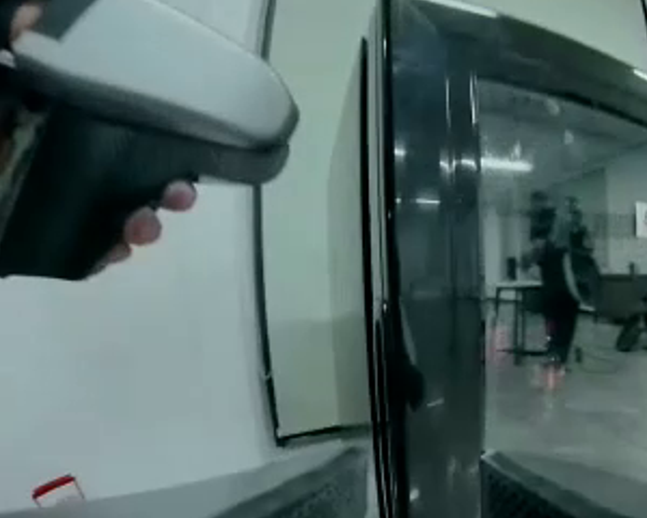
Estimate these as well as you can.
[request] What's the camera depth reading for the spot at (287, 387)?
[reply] 834 mm.
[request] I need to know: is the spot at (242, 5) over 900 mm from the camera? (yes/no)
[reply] No.
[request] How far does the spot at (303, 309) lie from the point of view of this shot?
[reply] 833 mm.
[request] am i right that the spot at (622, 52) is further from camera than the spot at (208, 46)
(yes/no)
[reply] Yes.
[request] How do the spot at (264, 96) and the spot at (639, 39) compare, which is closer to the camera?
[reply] The spot at (264, 96).
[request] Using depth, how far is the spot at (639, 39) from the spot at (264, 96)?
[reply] 2032 mm.
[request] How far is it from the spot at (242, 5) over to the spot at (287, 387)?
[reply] 910 mm.
